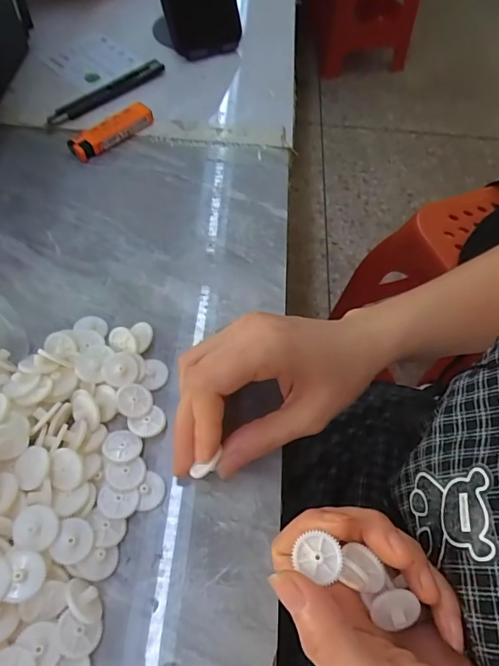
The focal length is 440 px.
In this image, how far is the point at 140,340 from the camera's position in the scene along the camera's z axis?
29.1 centimetres

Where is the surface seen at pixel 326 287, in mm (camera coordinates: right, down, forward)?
(229, -135, 1315)

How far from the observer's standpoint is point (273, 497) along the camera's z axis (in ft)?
0.846

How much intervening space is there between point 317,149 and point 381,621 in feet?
5.604

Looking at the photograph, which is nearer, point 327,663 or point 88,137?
point 327,663

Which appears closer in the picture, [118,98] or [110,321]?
[110,321]

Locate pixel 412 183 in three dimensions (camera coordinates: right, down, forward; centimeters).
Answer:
(57.8, -53.0, 157.4)

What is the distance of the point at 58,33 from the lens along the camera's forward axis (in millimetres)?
475

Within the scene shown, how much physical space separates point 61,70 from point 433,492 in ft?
1.716

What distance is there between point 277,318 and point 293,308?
3.242ft

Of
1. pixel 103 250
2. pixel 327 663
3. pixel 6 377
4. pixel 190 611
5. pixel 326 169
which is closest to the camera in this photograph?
pixel 327 663

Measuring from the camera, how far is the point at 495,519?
196mm

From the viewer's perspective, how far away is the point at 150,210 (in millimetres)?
368

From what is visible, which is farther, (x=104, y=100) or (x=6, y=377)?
(x=104, y=100)

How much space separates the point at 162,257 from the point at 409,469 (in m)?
0.228

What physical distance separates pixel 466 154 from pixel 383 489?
1737mm

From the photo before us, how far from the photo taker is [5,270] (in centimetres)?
33.2

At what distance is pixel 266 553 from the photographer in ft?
0.791

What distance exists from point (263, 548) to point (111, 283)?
208mm

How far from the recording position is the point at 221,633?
0.731 feet

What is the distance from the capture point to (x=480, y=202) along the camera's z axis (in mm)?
796

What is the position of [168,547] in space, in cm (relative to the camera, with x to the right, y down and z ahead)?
(-4.4, 11.6, 24.0)

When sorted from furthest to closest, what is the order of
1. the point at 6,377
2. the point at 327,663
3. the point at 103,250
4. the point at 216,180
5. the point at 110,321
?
the point at 216,180
the point at 103,250
the point at 110,321
the point at 6,377
the point at 327,663
